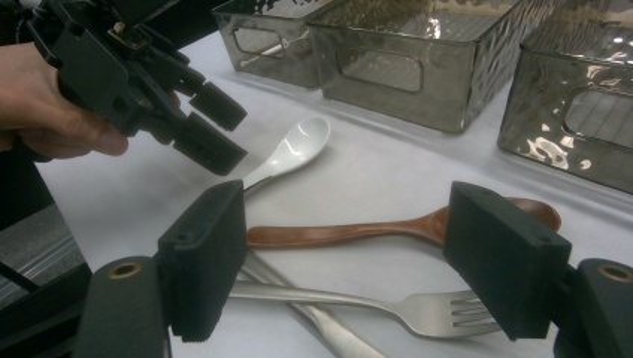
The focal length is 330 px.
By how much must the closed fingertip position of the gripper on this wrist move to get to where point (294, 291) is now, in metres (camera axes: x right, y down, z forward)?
(-0.021, 0.056, 0.067)

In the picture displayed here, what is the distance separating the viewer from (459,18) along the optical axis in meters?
0.43

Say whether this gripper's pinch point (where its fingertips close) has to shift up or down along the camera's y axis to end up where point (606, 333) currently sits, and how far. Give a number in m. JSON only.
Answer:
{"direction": "down", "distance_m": 0.018}

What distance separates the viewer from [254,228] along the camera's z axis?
219 millimetres

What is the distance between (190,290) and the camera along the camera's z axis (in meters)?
0.07

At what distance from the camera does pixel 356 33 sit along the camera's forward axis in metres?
0.26

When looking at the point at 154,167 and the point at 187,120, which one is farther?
the point at 154,167

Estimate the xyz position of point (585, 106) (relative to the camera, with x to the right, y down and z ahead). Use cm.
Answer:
(20.3, -5.5, 24.2)

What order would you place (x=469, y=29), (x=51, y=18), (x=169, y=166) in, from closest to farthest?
(x=51, y=18) → (x=169, y=166) → (x=469, y=29)

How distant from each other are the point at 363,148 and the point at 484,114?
4.21 inches

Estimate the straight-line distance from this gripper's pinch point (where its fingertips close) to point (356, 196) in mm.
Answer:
125

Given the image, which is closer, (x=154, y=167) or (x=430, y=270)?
(x=430, y=270)

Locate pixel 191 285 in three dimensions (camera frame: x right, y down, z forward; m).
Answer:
(-0.025, 0.022, 0.066)

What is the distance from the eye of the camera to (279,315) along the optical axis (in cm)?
18.0

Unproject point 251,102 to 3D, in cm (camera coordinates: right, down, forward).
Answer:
(-7.2, -8.6, 36.3)

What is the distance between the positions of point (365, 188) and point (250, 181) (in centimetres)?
9.3

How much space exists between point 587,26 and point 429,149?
0.670ft

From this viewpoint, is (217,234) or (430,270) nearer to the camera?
(217,234)

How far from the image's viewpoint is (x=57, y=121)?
19.4cm

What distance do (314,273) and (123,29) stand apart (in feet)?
0.61

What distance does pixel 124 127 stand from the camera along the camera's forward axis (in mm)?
169

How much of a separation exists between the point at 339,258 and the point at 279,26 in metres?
0.24

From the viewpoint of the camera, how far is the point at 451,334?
15.3cm

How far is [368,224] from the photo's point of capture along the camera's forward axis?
0.20 meters

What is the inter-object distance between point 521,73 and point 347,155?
13.1cm

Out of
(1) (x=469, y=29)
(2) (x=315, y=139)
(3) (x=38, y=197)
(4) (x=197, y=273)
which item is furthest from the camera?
(3) (x=38, y=197)

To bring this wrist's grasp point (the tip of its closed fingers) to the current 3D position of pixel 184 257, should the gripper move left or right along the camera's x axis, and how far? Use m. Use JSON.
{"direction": "left", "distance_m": 0.035}
